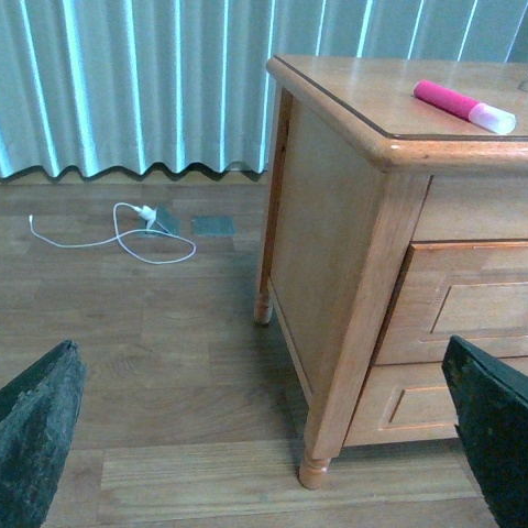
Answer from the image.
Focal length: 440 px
How far off is the pink marker at [469, 109] from the hand's fingertips?
35.6 cm.
you're the gripper. is the drawer at [495, 294] less than 70 cm from your fingertips?
Yes.
